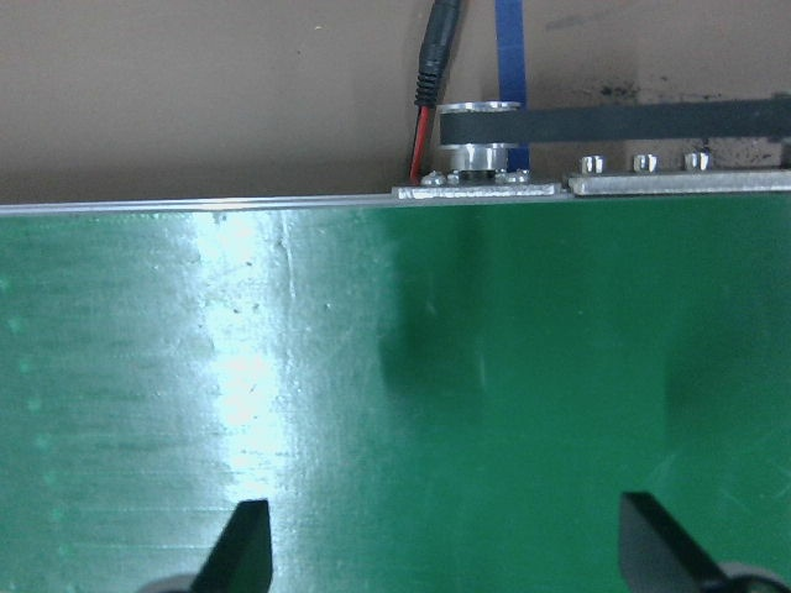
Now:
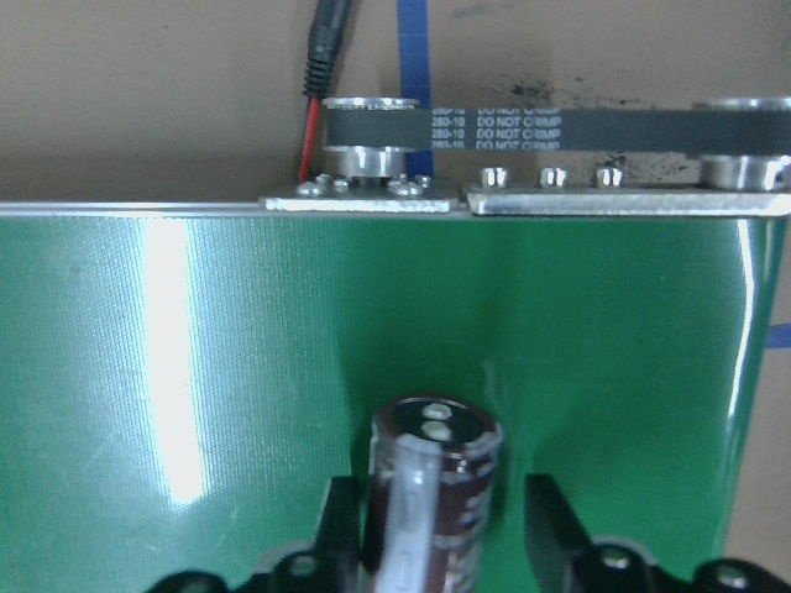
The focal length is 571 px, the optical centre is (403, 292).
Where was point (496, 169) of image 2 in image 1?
[594, 158]
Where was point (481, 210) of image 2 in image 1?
[583, 192]
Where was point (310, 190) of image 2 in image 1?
[433, 181]
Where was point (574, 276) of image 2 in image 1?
[666, 248]
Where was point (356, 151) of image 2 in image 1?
[467, 148]
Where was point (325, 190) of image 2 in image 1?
[444, 181]
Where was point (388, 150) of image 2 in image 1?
[495, 146]
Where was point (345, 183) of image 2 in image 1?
[456, 176]
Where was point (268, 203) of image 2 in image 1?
[400, 192]
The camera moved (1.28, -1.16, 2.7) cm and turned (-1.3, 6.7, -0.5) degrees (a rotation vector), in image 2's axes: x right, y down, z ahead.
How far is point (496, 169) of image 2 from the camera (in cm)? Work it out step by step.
Same point in image 1: (594, 158)
Lens distortion: small
Corrected for the turn = (594, 158) rotated by (1.3, -6.7, 0.5) degrees = (524, 150)
Parallax in x = 524 - 496 = 28 px
Pixels from centre = 524 - 403 = 121 px
Depth = (focal length * move right - pixels from centre * move ahead) / parallax = (571 * 1.28 - 121 * 2.7) / 28 = (730.88 - 326.7) / 28 = 404.18 / 28 = 14.4 cm
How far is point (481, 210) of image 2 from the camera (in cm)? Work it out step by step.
Same point in image 1: (583, 192)
Lens distortion: small
Corrected for the turn = (583, 192) rotated by (1.3, -6.7, 0.5) degrees = (513, 183)
Parallax in x = 513 - 481 = 32 px
Pixels from centre = 513 - 403 = 110 px
Depth = (focal length * move right - pixels from centre * move ahead) / parallax = (571 * 1.28 - 110 * 2.7) / 32 = (730.88 - 297) / 32 = 433.88 / 32 = 13.6 cm
